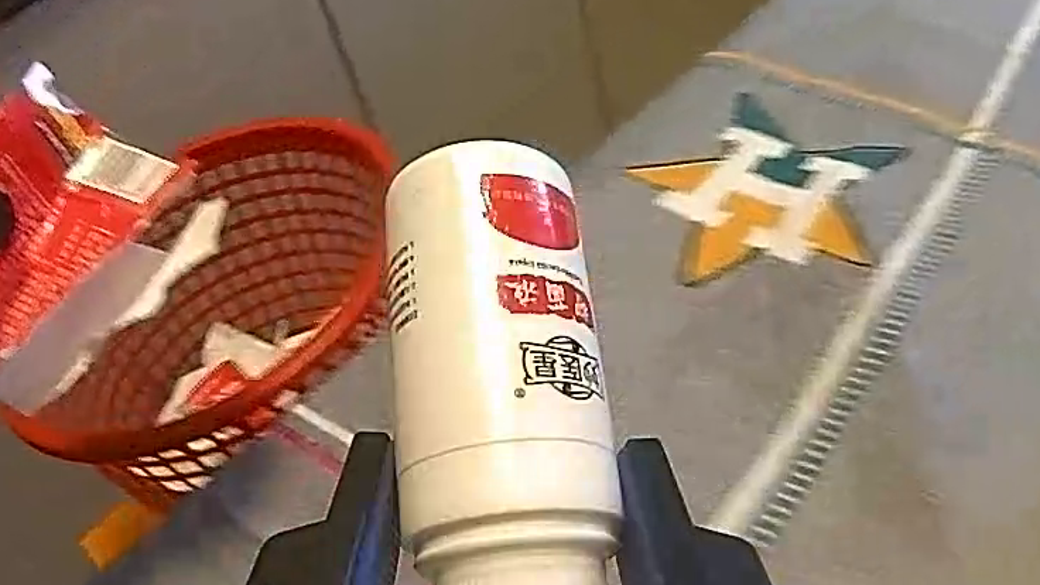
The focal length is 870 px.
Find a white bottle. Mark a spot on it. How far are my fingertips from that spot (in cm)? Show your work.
Where the fingertips would meet: pixel (504, 472), depth ~ 12.9 cm
White bottle: pixel (509, 348), depth ~ 11.6 cm
Ahead = object depth - fingertip depth = 11.6 - 12.9 = -1.3 cm
Right of the fingertips ~ 0.0 cm
Down from the fingertips ~ -2.1 cm
Total distance = sqrt(ahead**2 + right**2 + down**2) = sqrt((-1.3)**2 + 0.0**2 + (-2.1)**2) = 2.5 cm
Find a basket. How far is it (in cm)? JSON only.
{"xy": [290, 305], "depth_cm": 47.9}
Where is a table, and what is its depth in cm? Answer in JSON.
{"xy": [1011, 136], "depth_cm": 30.3}
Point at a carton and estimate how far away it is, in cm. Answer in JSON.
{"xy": [33, 216], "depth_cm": 22.0}
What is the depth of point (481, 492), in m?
0.104
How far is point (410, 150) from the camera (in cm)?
109.1
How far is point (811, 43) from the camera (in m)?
0.377
